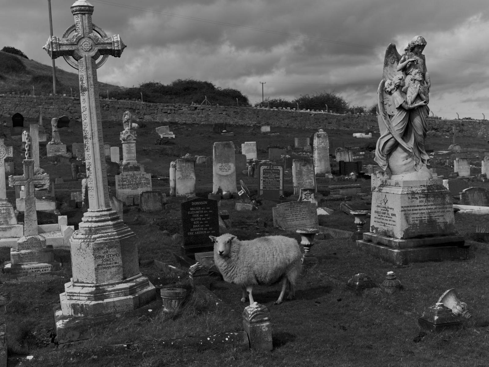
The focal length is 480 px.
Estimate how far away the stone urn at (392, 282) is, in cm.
760.9
